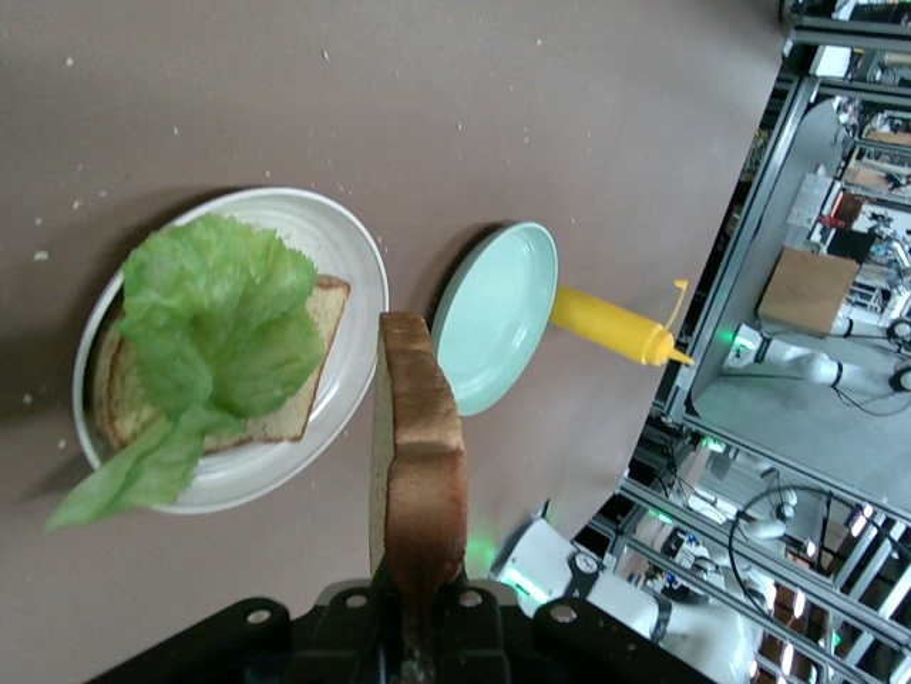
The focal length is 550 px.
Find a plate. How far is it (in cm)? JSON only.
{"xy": [318, 227], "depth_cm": 34.2}
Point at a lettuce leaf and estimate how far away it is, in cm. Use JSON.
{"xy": [222, 334], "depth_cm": 28.3}
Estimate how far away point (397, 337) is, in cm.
16.7
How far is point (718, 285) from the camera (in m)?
2.059
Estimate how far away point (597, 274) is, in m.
0.795
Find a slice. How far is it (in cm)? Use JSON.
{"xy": [124, 413], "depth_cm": 27.0}
